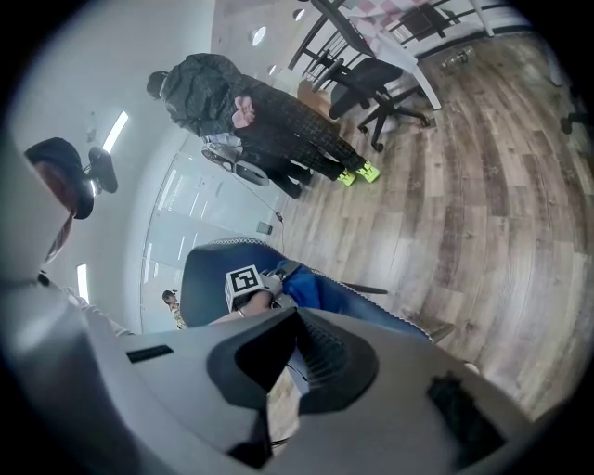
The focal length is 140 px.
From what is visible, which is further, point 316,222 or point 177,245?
point 177,245

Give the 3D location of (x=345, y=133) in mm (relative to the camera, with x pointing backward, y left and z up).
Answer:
(-1319, -518, 1195)

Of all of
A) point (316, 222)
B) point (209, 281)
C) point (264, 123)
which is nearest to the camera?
point (209, 281)

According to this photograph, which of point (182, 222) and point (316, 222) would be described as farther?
point (182, 222)

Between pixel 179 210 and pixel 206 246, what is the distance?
2729 mm

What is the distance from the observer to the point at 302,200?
1.814 meters

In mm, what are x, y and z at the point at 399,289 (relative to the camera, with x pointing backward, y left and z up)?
(-547, -461, -237)

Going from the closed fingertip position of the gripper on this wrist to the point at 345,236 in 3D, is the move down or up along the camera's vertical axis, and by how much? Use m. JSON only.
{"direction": "up", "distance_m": 0.072}

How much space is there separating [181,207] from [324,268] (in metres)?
2.776

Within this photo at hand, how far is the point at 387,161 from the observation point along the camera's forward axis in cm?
77.6

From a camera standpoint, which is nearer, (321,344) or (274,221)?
(321,344)

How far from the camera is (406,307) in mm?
492

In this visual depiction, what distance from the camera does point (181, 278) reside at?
222.4 centimetres

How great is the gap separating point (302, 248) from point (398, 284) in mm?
1004

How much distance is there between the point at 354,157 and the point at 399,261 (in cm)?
65.9

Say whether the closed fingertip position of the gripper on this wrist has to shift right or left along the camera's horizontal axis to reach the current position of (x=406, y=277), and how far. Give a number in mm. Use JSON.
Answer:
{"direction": "right", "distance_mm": 492}

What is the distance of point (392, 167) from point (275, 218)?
221.4 cm

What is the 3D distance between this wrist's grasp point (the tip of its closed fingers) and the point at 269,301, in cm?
18.5

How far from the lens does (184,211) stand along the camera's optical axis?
7.151 ft

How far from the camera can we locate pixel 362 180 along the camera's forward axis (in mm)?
946

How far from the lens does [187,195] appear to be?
7.107ft

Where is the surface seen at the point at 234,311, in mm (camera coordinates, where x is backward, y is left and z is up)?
(-250, 132, -147)

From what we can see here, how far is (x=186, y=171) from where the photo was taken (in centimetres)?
209.3

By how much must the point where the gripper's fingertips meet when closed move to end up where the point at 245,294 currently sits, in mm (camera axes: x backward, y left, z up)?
(-146, 99, -56)

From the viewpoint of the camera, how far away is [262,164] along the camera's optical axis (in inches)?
59.79

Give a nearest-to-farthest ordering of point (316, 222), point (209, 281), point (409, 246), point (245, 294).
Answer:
point (245, 294), point (209, 281), point (409, 246), point (316, 222)

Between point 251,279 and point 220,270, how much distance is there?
0.453 ft
